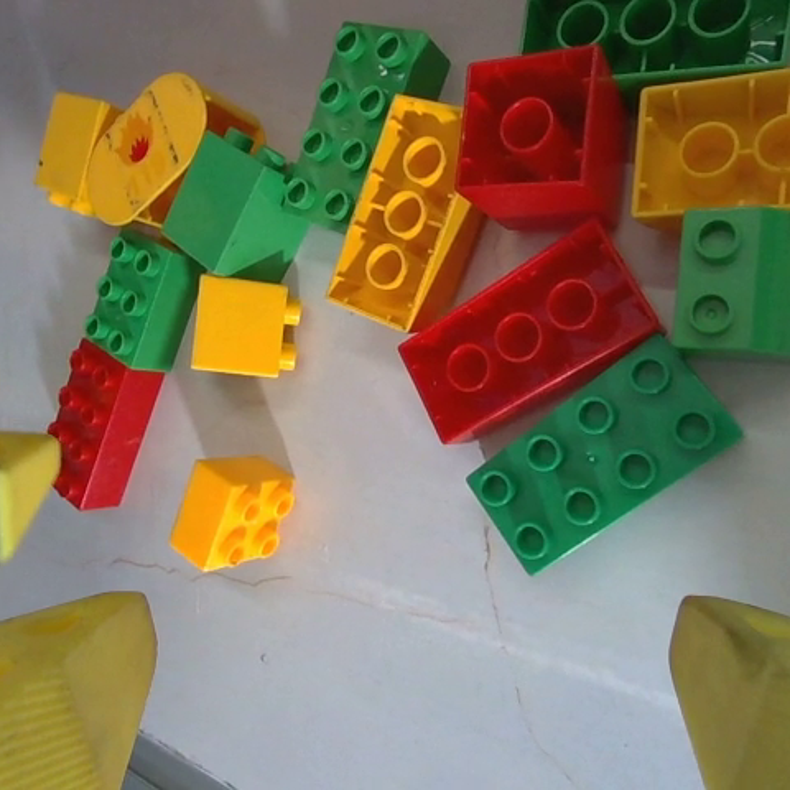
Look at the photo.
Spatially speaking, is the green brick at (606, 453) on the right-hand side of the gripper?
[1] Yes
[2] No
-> [1] Yes
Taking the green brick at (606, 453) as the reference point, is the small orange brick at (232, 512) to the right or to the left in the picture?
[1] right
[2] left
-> [2] left
